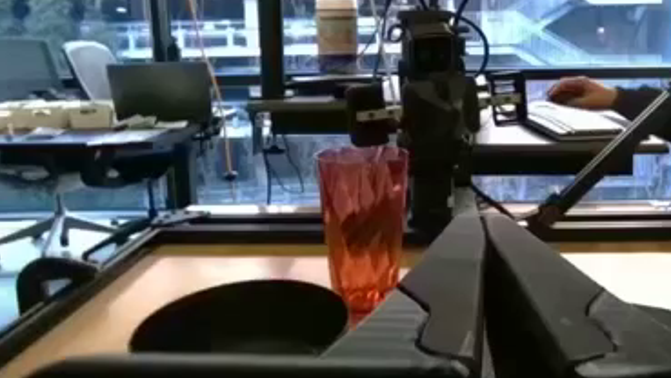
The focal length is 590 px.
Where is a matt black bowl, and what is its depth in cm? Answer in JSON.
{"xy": [262, 317], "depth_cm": 50.8}
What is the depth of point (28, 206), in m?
3.150
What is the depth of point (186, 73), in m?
2.206
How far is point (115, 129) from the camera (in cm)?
201.9
